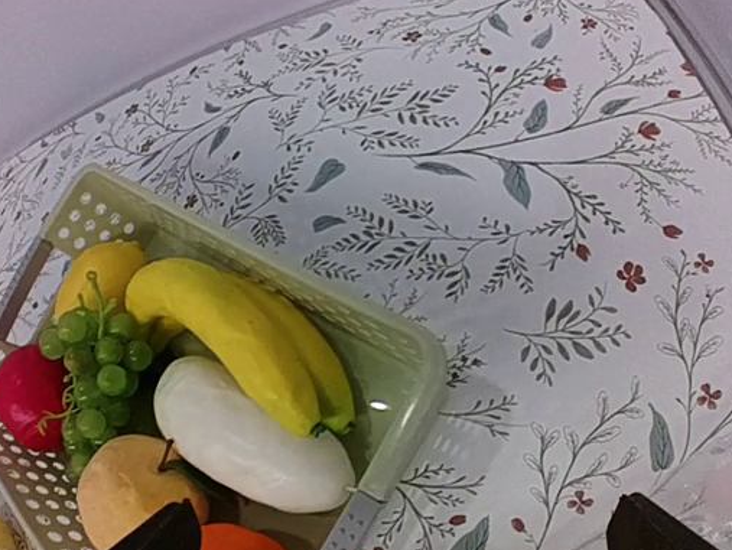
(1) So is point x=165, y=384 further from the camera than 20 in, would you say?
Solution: No.
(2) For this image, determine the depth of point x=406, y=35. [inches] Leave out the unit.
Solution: 14.7
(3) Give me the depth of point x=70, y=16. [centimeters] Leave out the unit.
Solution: 40.8
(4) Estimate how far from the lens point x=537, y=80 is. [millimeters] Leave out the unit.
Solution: 315
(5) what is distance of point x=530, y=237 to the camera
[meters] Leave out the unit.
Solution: 0.273
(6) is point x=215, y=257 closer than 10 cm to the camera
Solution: No.
